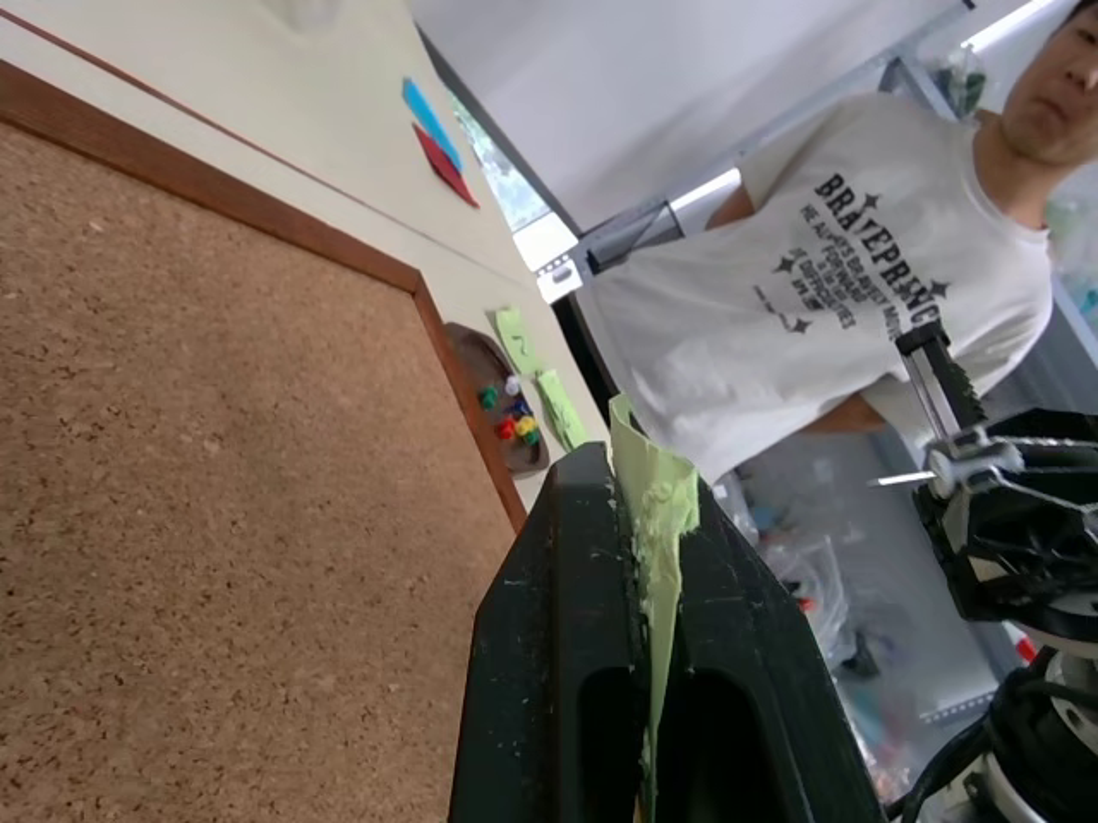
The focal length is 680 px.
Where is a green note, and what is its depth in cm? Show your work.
Pixel: (512, 333)
Edges: (502, 309), (529, 372)
Size in pixels = sqrt((529 - 502)^2 + (372 - 309)^2) = 69 px
Real size ≈ 5.2 cm
Depth = focal length * real size / size in pixels = 680 * 5.2 / 69 = 51.2 cm
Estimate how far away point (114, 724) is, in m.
0.11
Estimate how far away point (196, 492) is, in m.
0.15
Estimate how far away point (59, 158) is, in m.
0.16
